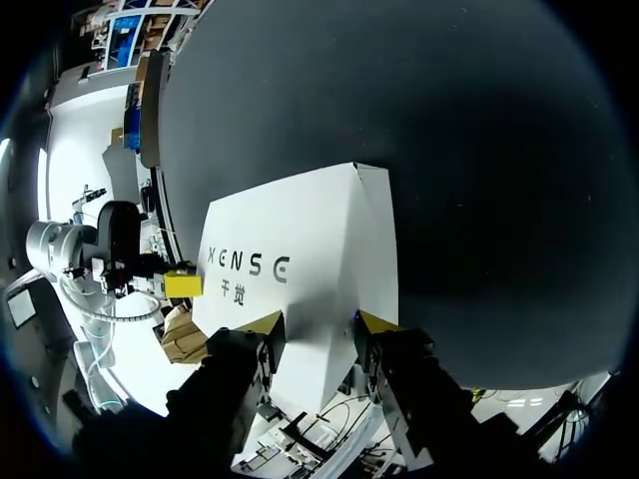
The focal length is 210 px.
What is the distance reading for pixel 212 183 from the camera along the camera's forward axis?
298 mm

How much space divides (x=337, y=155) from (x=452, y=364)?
0.20 meters

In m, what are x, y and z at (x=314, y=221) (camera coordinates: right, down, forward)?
(-0.004, -0.010, 0.114)

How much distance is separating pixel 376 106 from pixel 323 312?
0.13m

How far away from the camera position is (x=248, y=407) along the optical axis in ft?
0.16

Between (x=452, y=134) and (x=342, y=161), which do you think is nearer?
(x=452, y=134)

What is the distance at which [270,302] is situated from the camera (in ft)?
0.41

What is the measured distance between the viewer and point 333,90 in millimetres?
132

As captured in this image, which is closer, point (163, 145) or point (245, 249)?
point (245, 249)

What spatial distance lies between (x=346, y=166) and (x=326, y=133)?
60mm

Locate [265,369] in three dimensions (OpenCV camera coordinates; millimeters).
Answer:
(-23, 53, 72)

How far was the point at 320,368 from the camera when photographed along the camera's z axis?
0.10 meters

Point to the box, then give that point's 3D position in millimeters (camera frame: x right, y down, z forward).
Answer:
[301, 250], at (-11, 6, 116)

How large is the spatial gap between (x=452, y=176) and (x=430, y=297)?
0.278 ft

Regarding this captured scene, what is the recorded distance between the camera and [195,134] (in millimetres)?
310

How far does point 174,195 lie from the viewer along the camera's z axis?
50.2cm

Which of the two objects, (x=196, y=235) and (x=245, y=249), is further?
(x=196, y=235)

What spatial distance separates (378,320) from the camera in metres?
0.09
